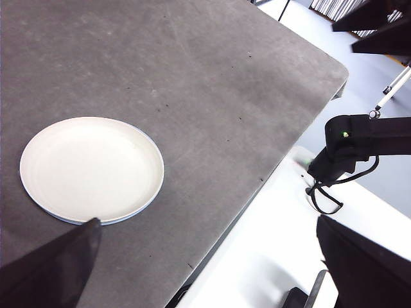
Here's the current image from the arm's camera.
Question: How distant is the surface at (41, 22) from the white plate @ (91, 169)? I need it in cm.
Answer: 41.6 cm

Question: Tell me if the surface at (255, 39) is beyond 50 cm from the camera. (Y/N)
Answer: Y

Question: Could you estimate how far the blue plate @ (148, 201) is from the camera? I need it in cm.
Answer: 45.3 cm

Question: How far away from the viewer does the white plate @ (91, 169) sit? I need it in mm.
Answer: 472 mm

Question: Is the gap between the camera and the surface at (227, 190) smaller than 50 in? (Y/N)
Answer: Y

